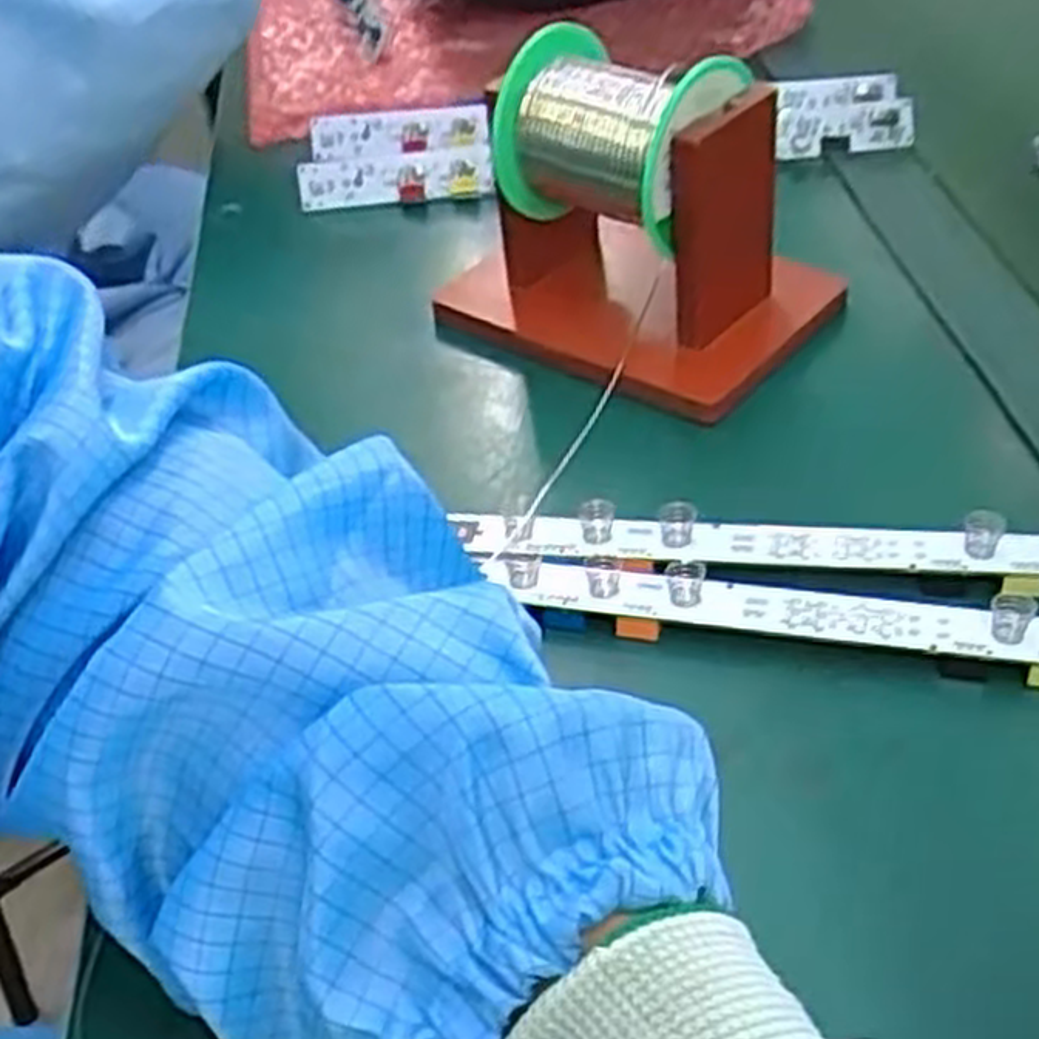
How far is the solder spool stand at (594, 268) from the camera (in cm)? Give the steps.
Edge pixels: (434, 319), (776, 192)
Physical size: about 13.5 cm
Size in the image = sqrt((776 - 434)^2 + (319 - 192)^2) = 365 px
Focal length: about 1200 px
Depth = focal length * physical size / size in the image = 1200 * 13.5 / 365 = 44.4 cm
